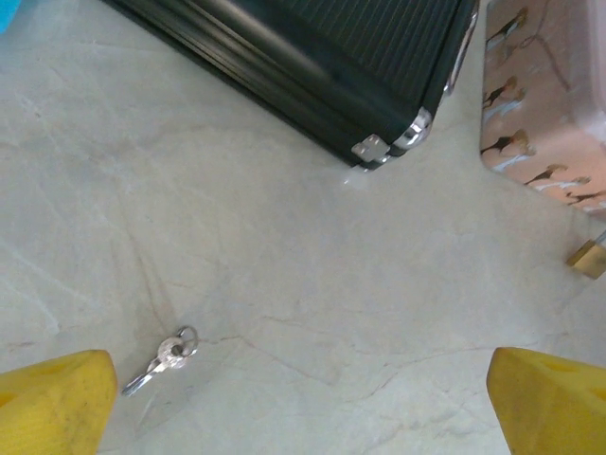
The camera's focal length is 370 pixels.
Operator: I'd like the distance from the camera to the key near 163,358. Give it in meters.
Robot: 0.178
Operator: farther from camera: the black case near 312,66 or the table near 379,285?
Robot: table
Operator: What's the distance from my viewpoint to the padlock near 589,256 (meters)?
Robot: 0.294
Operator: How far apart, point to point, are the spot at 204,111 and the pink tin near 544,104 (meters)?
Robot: 0.226
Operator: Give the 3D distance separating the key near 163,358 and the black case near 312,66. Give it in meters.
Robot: 0.156
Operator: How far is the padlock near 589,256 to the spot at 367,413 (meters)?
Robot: 0.225
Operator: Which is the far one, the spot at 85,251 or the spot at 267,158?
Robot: spot at 267,158
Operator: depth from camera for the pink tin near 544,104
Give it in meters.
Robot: 0.251
